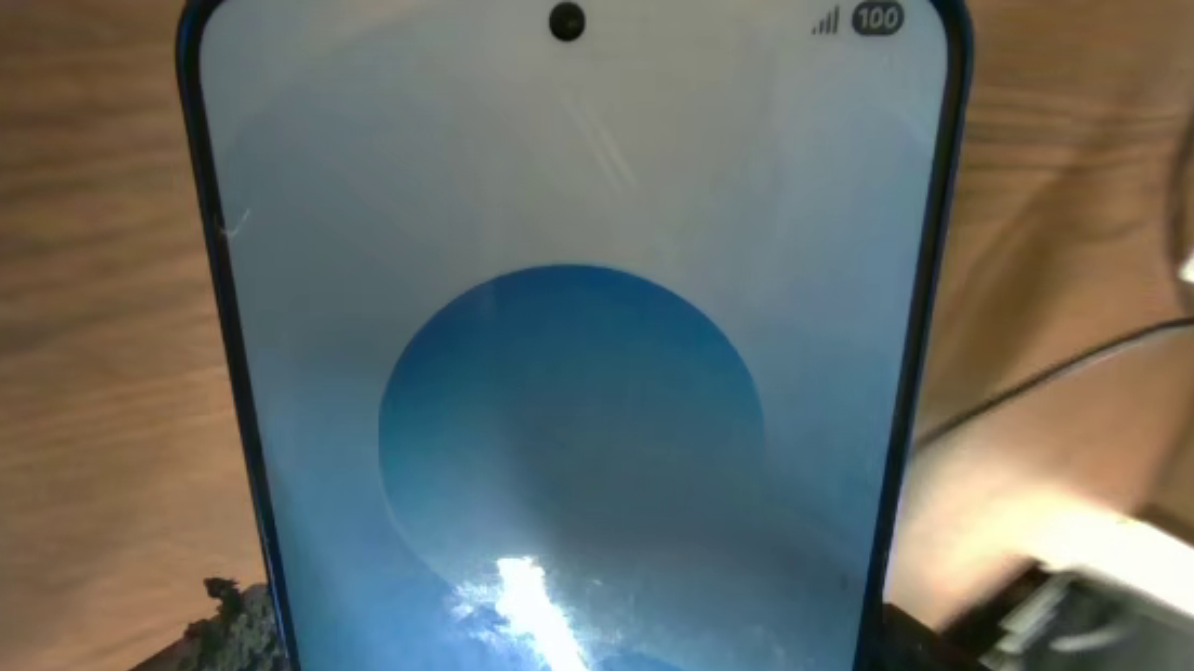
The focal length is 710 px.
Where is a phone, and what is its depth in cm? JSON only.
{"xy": [574, 208], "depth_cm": 7.5}
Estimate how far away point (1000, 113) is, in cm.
24.3
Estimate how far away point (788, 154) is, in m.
0.07
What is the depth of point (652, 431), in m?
0.08
